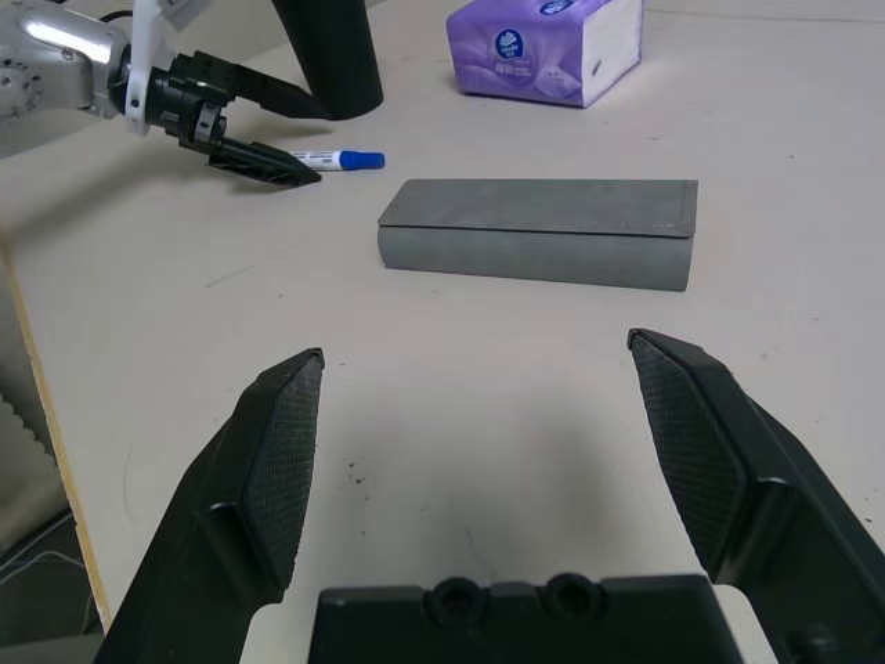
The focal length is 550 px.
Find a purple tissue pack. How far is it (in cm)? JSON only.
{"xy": [557, 51], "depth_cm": 37.6}
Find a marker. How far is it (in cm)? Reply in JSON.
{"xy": [321, 159], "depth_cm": 40.1}
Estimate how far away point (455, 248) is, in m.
0.276
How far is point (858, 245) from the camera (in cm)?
24.1
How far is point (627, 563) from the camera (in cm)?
16.4
